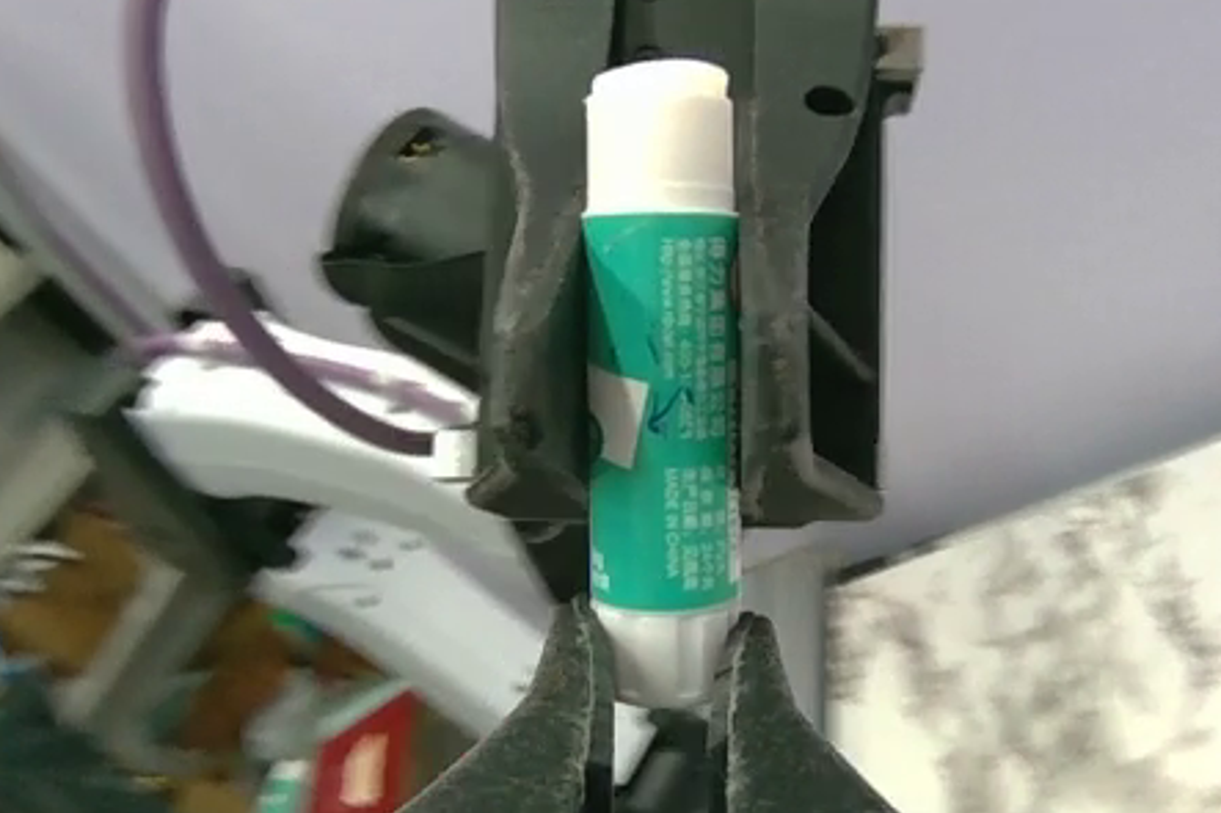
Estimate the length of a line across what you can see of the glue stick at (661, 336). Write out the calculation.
Actual size ≈ 7.4 cm
Opposite edges: (657, 61), (668, 706)
Apparent size = √((668 - 657)² + (706 - 61)²) = 645 px
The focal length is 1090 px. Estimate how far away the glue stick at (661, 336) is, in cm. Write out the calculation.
Distance from the camera = focal length × actual size / apparent size = 1090 × 7.4 / 645 = 12.5 cm
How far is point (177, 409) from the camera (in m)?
0.405
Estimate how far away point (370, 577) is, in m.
0.493
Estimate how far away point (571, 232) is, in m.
0.123
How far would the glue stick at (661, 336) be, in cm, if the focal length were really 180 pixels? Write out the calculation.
Distance from the camera = focal length × actual size / apparent size = 180 × 7.4 / 645 = 2.1 cm
